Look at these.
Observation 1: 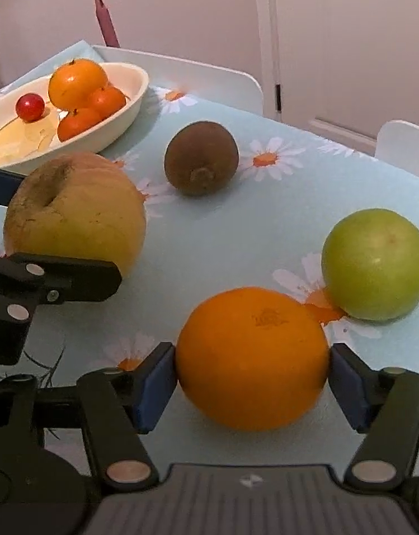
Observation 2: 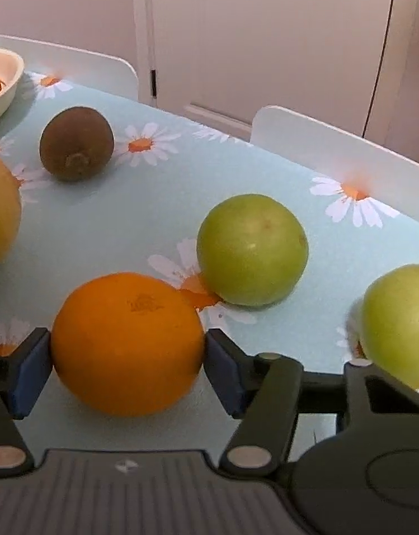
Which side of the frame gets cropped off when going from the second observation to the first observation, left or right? Right.
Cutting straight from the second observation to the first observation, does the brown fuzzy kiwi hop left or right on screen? Right.
